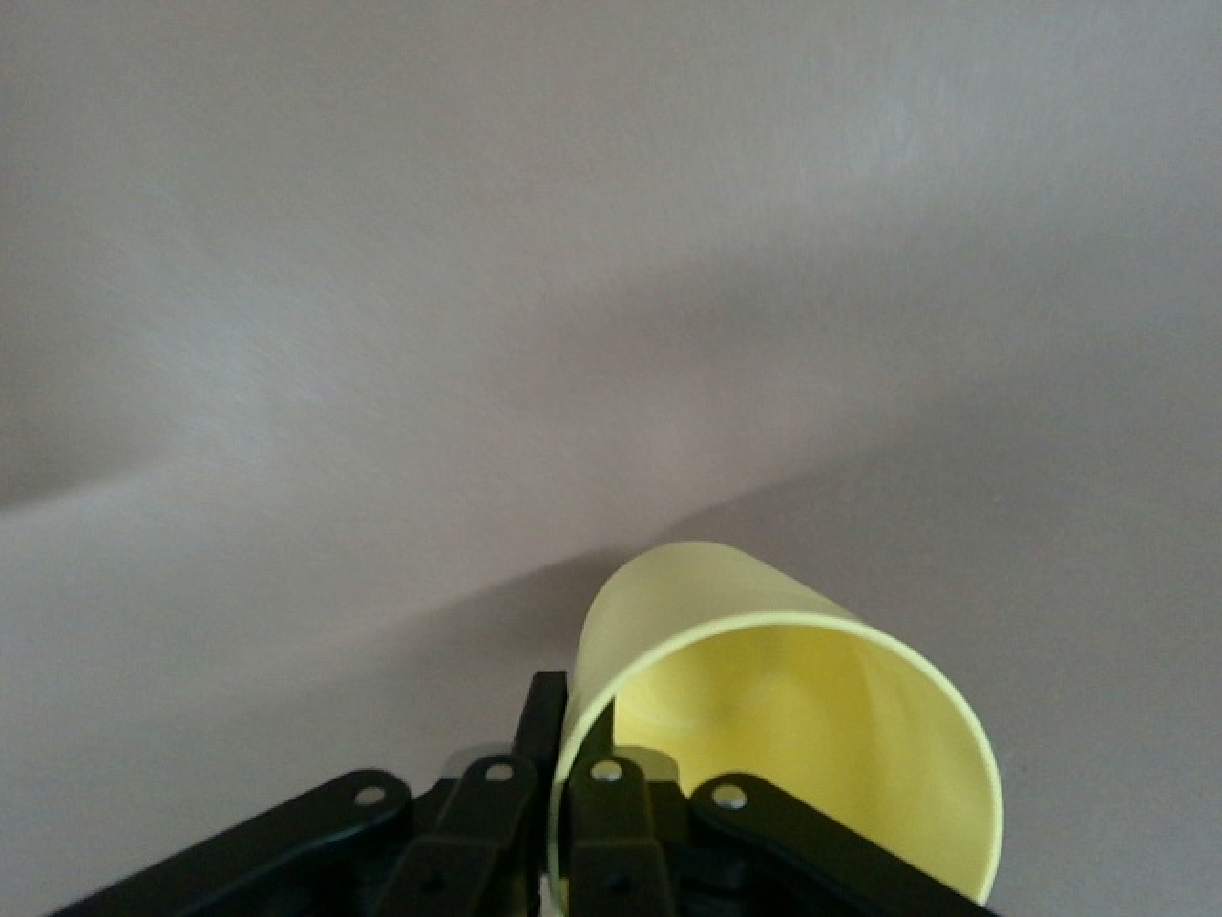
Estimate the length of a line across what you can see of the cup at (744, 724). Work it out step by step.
True span ≈ 7.1 cm
Endpoints: (563, 730), (976, 717)
Span in pixels = √((976 - 563)² + (730 - 717)²) = 413 px
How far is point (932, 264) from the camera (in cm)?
21.5
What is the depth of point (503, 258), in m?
0.205
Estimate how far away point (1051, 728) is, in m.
0.244
